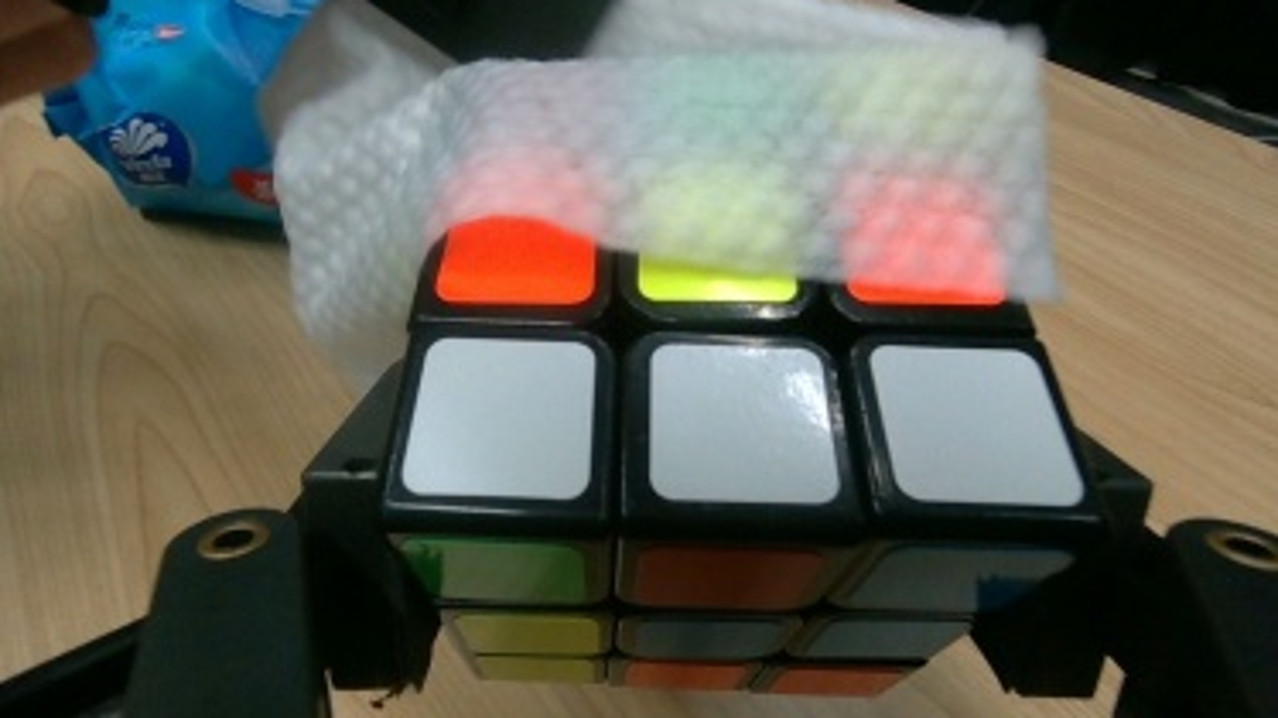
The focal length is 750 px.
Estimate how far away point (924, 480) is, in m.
0.06
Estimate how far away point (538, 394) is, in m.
0.07
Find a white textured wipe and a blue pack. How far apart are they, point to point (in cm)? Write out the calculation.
White textured wipe: at (780, 131), depth ≈ 9.1 cm
Blue pack: at (196, 32), depth ≈ 24.7 cm
Difference across the image ≈ 18.0 cm
Depth difference = 24.7 - 9.1 = 15.6 cm
Straight-line distance = √(difference across the image² + depth difference²) = √(18.0² + 15.6²) = 23.8 cm
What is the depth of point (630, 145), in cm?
9.3
